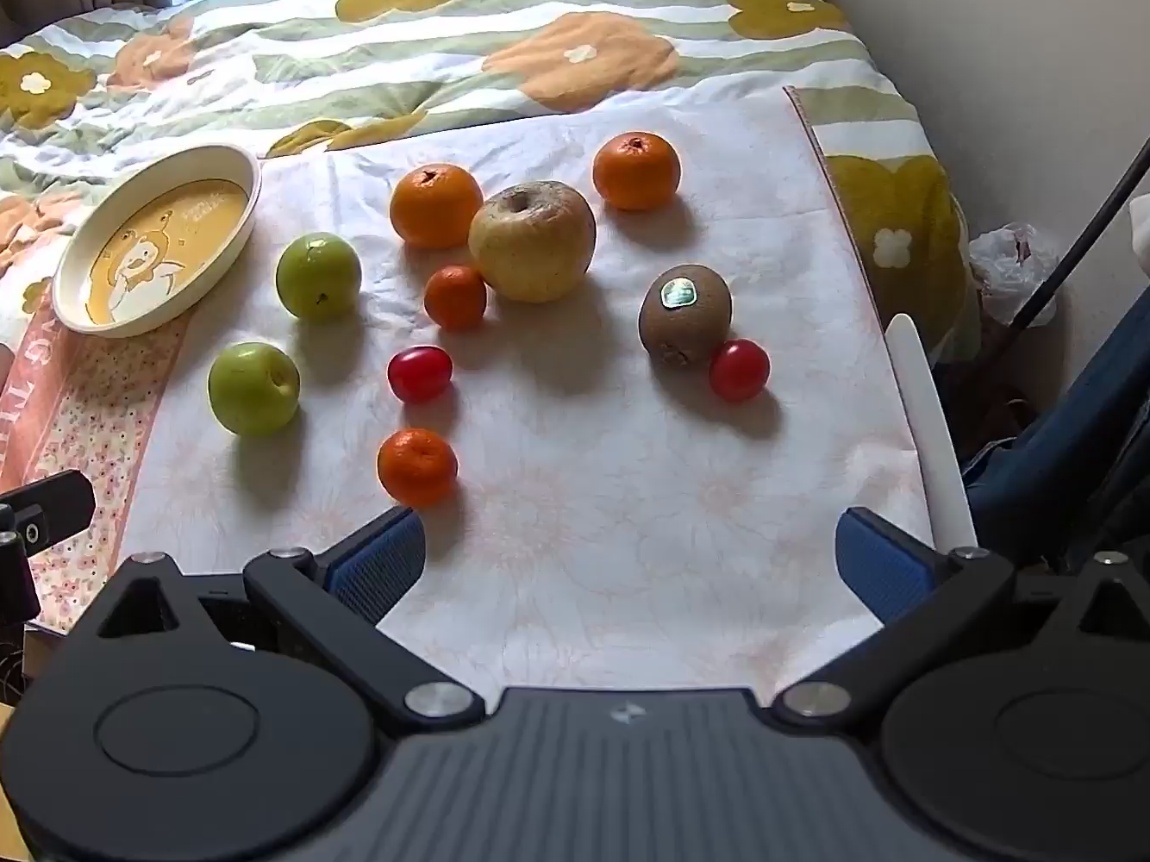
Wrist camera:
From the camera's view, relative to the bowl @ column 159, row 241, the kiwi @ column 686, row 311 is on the right.
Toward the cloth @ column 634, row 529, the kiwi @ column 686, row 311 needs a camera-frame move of 2.7 cm left, 10.5 cm down and 3.2 cm back.
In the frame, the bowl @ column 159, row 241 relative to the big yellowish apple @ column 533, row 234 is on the left.
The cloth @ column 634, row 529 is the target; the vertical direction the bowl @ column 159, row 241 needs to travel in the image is down.
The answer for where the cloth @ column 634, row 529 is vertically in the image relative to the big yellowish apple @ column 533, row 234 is down.
